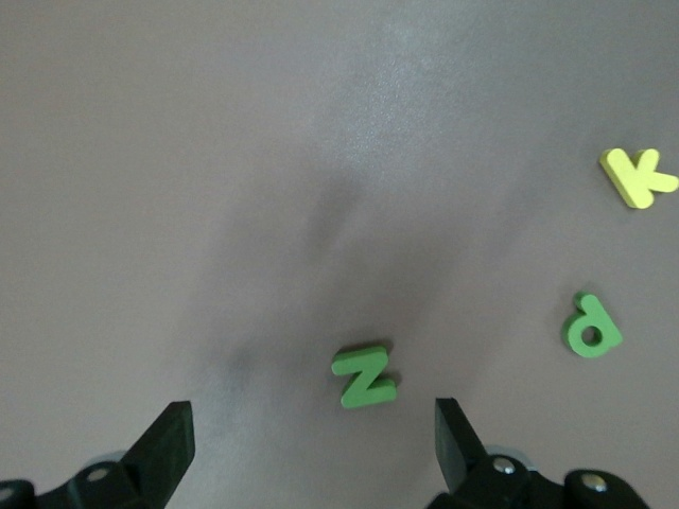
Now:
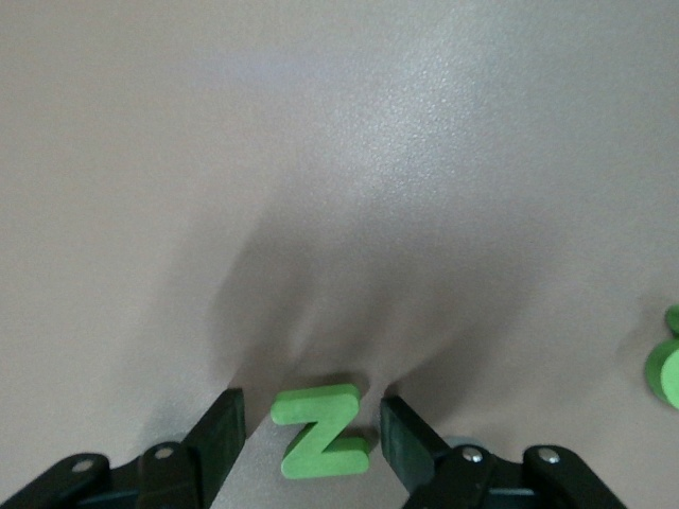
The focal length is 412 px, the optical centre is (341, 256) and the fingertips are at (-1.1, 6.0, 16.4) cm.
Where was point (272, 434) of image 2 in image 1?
[333, 380]
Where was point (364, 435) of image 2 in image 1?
[392, 377]
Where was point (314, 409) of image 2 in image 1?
[359, 363]
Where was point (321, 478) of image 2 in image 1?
[368, 405]
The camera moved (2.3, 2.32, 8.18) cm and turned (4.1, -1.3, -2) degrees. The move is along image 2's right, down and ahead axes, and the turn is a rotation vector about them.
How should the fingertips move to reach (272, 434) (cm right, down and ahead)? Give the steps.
Same point in image 1: (333, 380)
Lens distortion: small
Corrected for the turn = (333, 380) rotated by (-4.1, 1.3, 2) degrees = (337, 413)
Shift in x = 337 − 272 = 65 px
Pixels from centre = 337 − 341 = -4 px
Depth = (focal length × move right − pixels from centre × move ahead) ÷ shift = (412 × 2.3 − (-4) × 8.18) ÷ 65 = (947.6 − (-32.72)) ÷ 65 = 980.32 ÷ 65 = 15.1 cm
Right of the camera = (x − centre x) × depth ÷ focal length = (272 − 341) × 15.1 ÷ 412 = -2.5 cm
Down from the camera = (y − centre y) × depth ÷ focal length = (434 − 256) × 15.1 ÷ 412 = 6.5 cm
From the fingertips = (right, down, depth) − fingertips = (-2.5, 6.5, 15.1) − (-1.1, 6.0, 16.4) = (-1.4, 0.5, -1.3) cm
Between the fingers? yes
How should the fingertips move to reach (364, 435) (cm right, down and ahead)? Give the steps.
Same point in image 1: (392, 377)
Lens distortion: small
Corrected for the turn = (392, 377) rotated by (-4.1, 1.3, 2) degrees = (398, 412)
Shift in x = 398 − 364 = 34 px
Pixels from centre = 398 − 341 = 57 px
Depth = (focal length × move right − pixels from centre × move ahead) ÷ shift = (412 × 2.3 − 57 × 8.18) ÷ 34 = (947.6 − 466.26) ÷ 34 = 481.34 ÷ 34 = 14.2 cm
Right of the camera = (x − centre x) × depth ÷ focal length = (364 − 341) × 14.2 ÷ 412 = 0.8 cm
Down from the camera = (y − centre y) × depth ÷ focal length = (435 − 256) × 14.2 ÷ 412 = 6.2 cm
From the fingertips = (right, down, depth) − fingertips = (0.8, 6.2, 14.2) − (-1.1, 6.0, 16.4) = (1.9, 0.2, -2.2) cm
Between the fingers? yes
